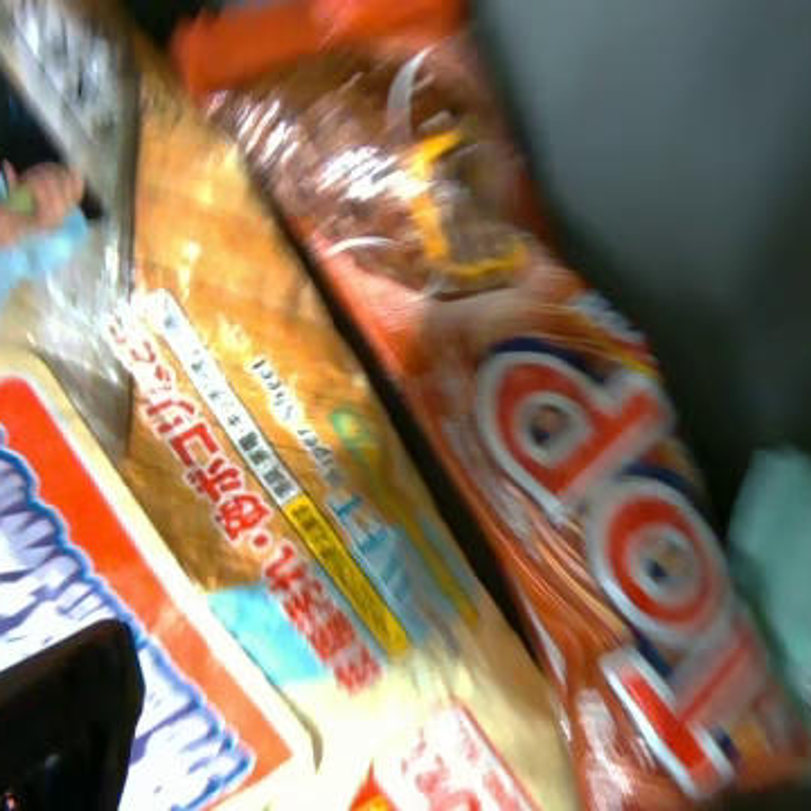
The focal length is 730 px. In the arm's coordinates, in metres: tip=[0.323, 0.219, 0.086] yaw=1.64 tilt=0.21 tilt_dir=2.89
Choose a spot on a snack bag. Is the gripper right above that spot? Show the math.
Snack bag: at (366, 125)
Going straight down, the gripper lands at: (458, 503)
Offset right in the image ~ -0.017 m
Offset up in the image ~ 0.072 m
Image right, in the arm's axes = (cos(yaw), sin(yaw)) = (cos(1.64), sin(1.64)) = (-0.069, 0.998)
Image up, in the arm's axes = (-sin(yaw), cos(yaw)) = (-0.998, -0.069)
Move = offset right * image right + offset up * image up = -0.017 * (-0.069, 0.998) + 0.072 * (-0.998, -0.069) = (-0.071, -0.022) m
New position = tip + move = (0.323, 0.219) + (-0.071, -0.022) = (0.252, 0.197) m
Distance to move = sqrt((-0.071)**2 + (-0.022)**2) = 0.074 m
Lined up (within 0.02 m)? 0.074 >= 0.02, so no
